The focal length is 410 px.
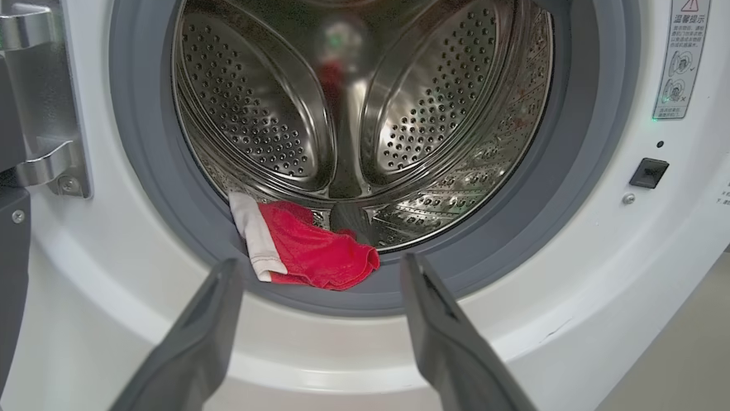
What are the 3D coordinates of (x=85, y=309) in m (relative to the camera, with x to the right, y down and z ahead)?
(-0.215, 0.081, 0.293)

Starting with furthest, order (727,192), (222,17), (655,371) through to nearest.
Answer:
1. (655,371)
2. (222,17)
3. (727,192)

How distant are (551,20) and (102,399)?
489 millimetres

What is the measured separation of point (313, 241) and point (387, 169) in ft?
1.011

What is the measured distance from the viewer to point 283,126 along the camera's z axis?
0.596m

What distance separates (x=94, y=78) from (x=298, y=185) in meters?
0.431

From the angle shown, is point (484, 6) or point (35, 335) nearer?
point (35, 335)

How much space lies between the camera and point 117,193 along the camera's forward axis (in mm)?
263

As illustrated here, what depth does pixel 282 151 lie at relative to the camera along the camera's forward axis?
61.8cm

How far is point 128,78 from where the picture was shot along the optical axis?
0.727ft

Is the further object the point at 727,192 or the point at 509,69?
the point at 509,69

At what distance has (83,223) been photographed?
0.270 m

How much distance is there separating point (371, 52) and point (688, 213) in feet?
1.301

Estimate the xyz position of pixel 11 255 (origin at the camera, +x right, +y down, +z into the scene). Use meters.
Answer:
(-0.200, 0.029, 0.209)

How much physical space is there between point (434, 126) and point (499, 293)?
0.338 m

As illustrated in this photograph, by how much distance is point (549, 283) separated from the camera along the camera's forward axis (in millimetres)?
355

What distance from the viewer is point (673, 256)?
0.328 meters

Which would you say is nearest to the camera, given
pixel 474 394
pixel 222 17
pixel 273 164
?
pixel 474 394

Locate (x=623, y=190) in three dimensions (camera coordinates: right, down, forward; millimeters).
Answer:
(193, -11, 312)

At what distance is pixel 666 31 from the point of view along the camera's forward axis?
250mm

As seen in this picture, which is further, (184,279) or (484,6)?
(484,6)

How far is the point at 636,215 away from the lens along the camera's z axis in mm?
325

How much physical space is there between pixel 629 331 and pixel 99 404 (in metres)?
0.482
